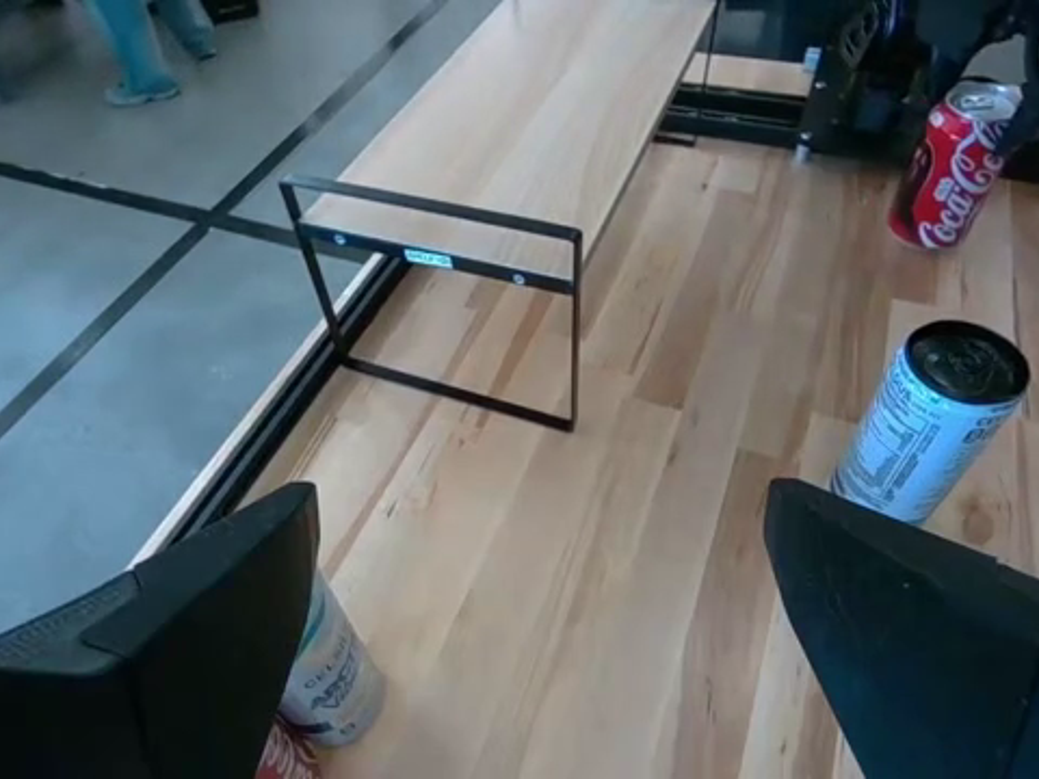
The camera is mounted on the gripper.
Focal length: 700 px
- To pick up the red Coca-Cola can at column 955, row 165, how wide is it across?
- Measured across, the red Coca-Cola can at column 955, row 165 comes to 0.062 m.
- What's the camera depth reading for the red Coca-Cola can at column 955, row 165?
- The camera sees the red Coca-Cola can at column 955, row 165 at a depth of 0.554 m.
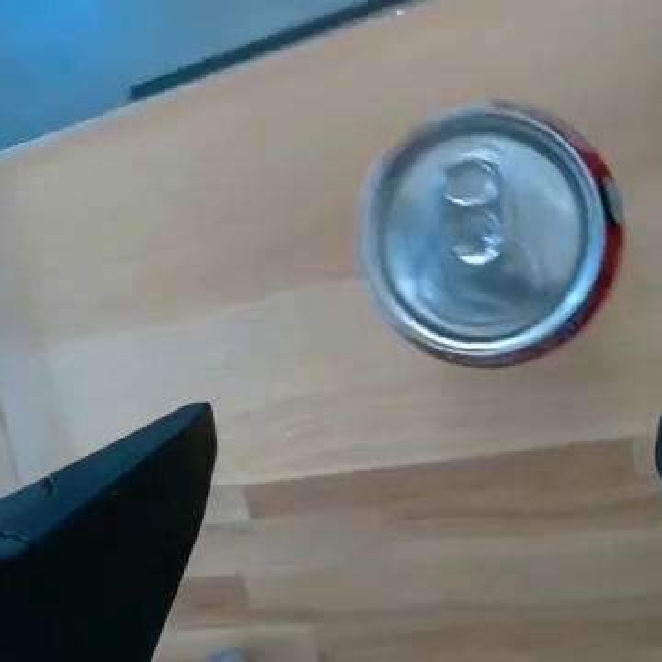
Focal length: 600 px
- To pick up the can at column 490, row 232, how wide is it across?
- Measured across, the can at column 490, row 232 comes to 0.060 m.
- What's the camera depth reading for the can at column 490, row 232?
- The camera sees the can at column 490, row 232 at a depth of 0.130 m.
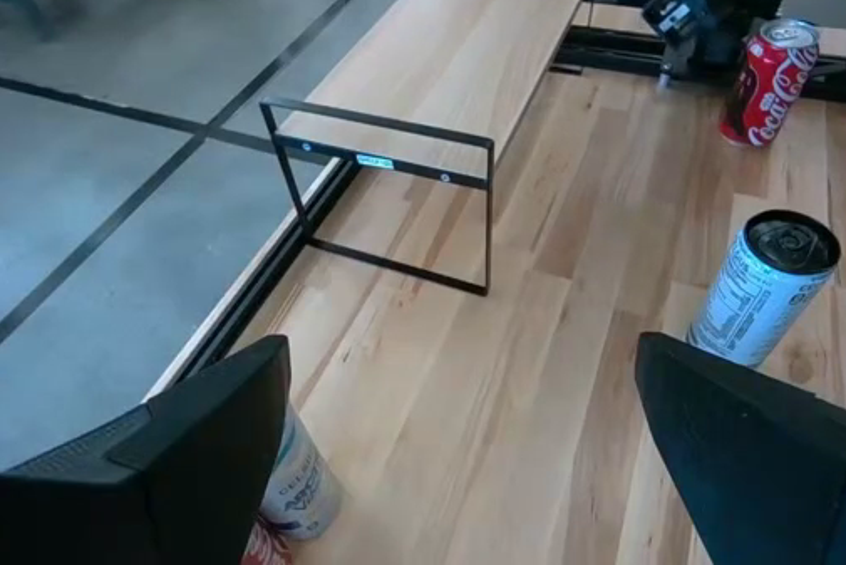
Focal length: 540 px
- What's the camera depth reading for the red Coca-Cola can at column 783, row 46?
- The camera sees the red Coca-Cola can at column 783, row 46 at a depth of 0.534 m.
